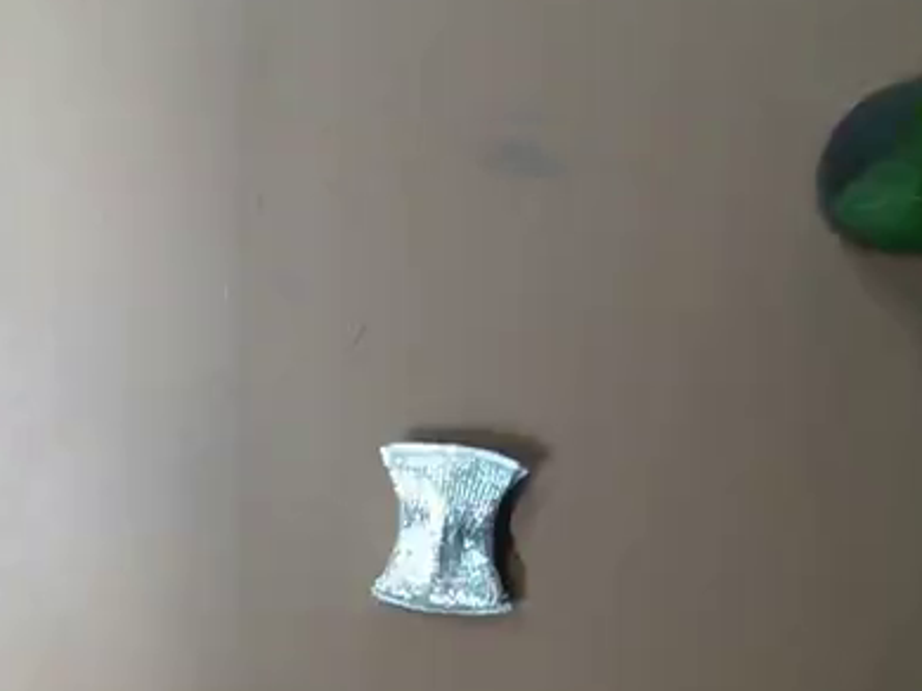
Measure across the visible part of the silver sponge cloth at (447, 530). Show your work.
Physical size ≈ 11.4 cm
Endpoints: (441, 611), (455, 446)
Size in the image = sqrt((455 - 441)^2 + (611 - 446)^2) = 166 px
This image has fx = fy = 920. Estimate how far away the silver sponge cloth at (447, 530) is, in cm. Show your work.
Distance = focal length * physical size / size in the image = 920 * 11.4 / 166 = 63.2 cm
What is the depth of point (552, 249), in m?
0.577
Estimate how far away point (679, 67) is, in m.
0.546
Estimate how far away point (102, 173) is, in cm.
59.5
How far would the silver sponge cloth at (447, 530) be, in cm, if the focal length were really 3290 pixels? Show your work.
Distance = focal length * physical size / size in the image = 3290 * 11.4 / 166 = 225.9 cm
